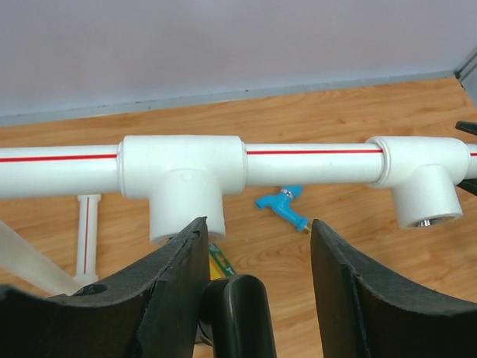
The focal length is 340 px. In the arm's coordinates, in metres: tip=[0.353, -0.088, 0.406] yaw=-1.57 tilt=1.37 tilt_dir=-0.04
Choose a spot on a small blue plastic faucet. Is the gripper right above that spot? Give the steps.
Small blue plastic faucet: at (277, 202)
Going straight down, the gripper lands at: (208, 319)
Offset right in the picture: about 0.104 m
Offset up in the picture: about 0.195 m
Picture right, in the arm's axes = (cos(yaw), sin(yaw)) = (cos(-1.57), sin(-1.57)) = (0.001, -1.000)
Picture up, in the arm's axes = (-sin(yaw), cos(yaw)) = (1.000, 0.001)
Move = offset right * picture right + offset up * picture up = 0.104 * (0.001, -1.000) + 0.195 * (1.000, 0.001) = (0.195, -0.104) m
Goal = tip + move = (0.353, -0.088) + (0.195, -0.104) = (0.548, -0.192) m
Length of the move = sqrt(0.195^2 + (-0.104)^2) = 0.221 m
Lined up (within 0.02 m)? 0.221 >= 0.02, so no
